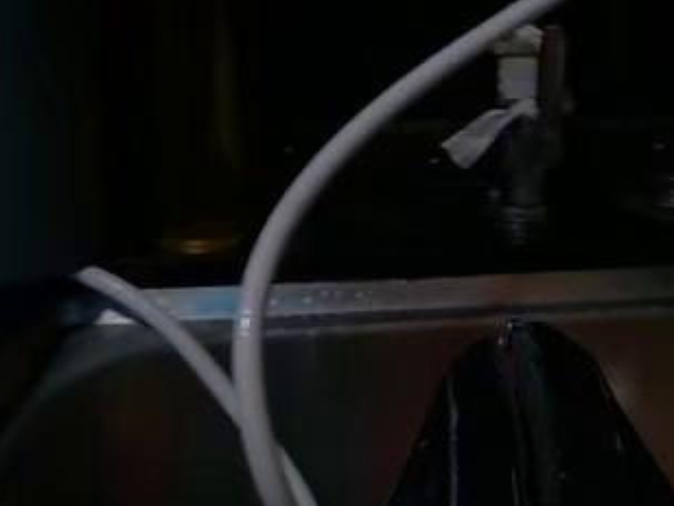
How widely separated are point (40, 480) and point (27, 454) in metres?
0.01

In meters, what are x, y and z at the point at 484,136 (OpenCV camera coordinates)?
(0.083, -0.065, 0.489)

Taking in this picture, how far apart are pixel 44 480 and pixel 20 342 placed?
2.77 inches

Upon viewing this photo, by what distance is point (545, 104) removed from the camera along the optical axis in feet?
1.51

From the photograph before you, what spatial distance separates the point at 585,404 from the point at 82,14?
42.2cm

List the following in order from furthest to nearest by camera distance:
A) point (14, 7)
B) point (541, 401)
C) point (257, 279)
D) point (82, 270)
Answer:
point (82, 270)
point (14, 7)
point (257, 279)
point (541, 401)

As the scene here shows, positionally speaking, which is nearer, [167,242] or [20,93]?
[20,93]

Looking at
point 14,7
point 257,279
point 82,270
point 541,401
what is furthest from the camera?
point 82,270

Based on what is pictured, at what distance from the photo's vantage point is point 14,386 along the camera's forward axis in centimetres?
41.7

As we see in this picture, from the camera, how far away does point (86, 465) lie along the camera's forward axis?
434 millimetres

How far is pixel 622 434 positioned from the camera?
81mm

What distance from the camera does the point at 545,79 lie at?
45.2 centimetres

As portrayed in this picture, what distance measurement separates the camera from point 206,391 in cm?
46.2

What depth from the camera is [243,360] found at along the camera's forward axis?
31.9 cm

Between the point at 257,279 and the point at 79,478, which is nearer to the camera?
the point at 257,279

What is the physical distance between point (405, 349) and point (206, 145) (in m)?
0.15

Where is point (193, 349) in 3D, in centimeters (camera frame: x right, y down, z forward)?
(-7.2, 4.9, 46.2)

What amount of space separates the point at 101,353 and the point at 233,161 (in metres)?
0.12

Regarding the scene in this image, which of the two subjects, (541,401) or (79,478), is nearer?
(541,401)

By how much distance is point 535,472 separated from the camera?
75 mm

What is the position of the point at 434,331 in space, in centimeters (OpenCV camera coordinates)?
(5.2, 4.2, 47.5)

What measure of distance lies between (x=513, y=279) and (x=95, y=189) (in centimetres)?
23.1

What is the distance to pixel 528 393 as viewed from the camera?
0.277ft
